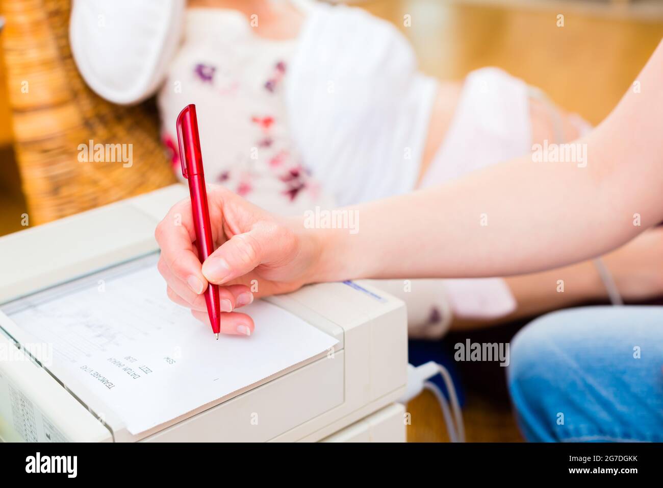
### How far do you reckon the red pen @ (199, 199) is from the pen clip @ (182, 142)? No need to be exact. Spell it out.
Three centimetres

### Along the viewing direction, how far away is the pen clip @ (182, 142)? No need to be exact. Spell it out.
Sixty-seven centimetres

### Who is nearer to the camera, the red pen or the spot at pixel (536, 406)?
The red pen

### Could you estimate how far the spot at pixel (319, 271) is from the camera? No need to be exact. Spell it out.
Seventy-four centimetres

### How far would I have to move to get from the spot at pixel (319, 271) to the spot at pixel (236, 206) in a straight line? No need to be exact. Spell it out.
Seven centimetres

### If you stretched a string from the spot at pixel (372, 210) straight to the spot at pixel (536, 406), how long would it be? No need to be exact. Spell it out.
Twenty-two centimetres

